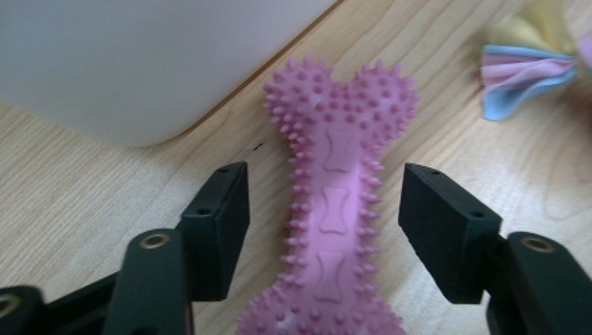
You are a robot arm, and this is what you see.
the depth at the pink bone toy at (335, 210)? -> approx. 8.8 cm
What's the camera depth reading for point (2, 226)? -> approx. 13.3 cm
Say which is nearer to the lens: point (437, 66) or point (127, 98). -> point (127, 98)
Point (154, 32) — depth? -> approx. 7.6 cm
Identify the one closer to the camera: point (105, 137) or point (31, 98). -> point (31, 98)
